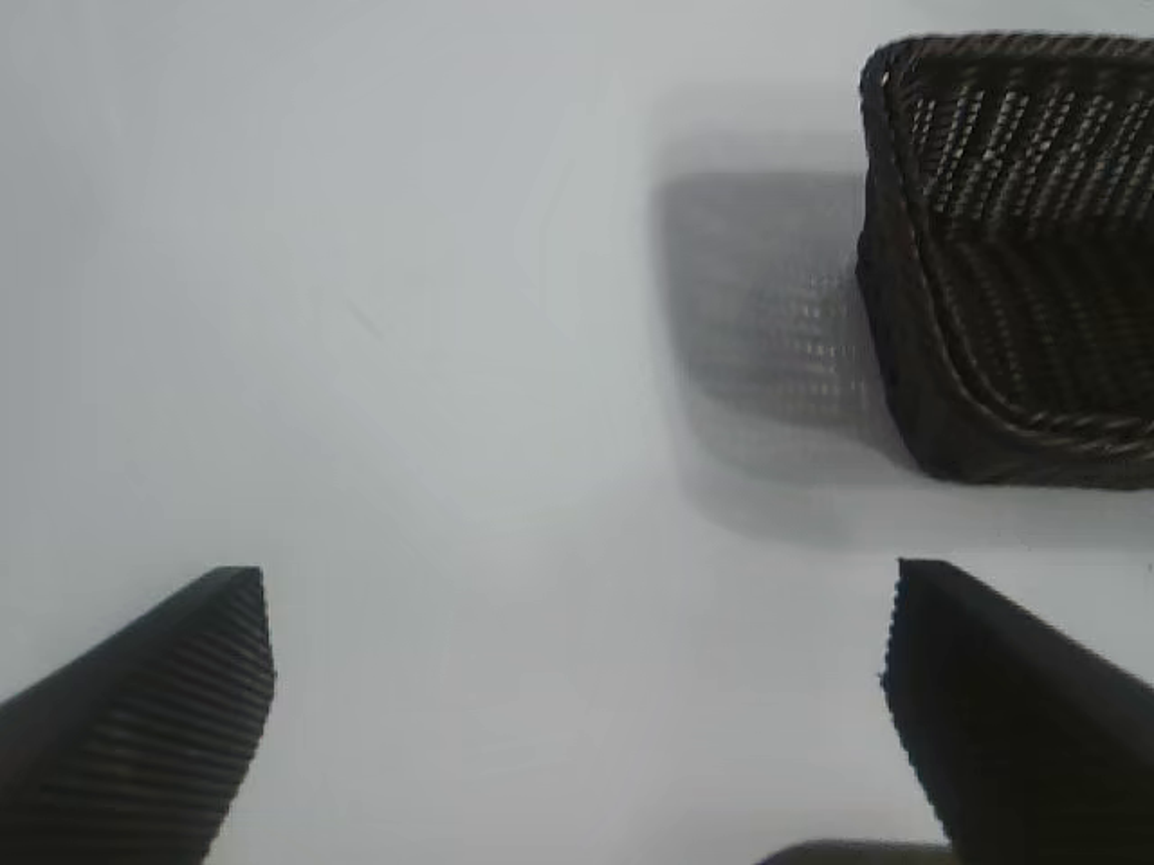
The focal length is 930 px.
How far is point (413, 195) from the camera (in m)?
0.464
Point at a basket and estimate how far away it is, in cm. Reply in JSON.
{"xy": [1007, 244], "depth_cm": 46.6}
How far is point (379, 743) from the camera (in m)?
0.327
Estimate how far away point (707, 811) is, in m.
0.324
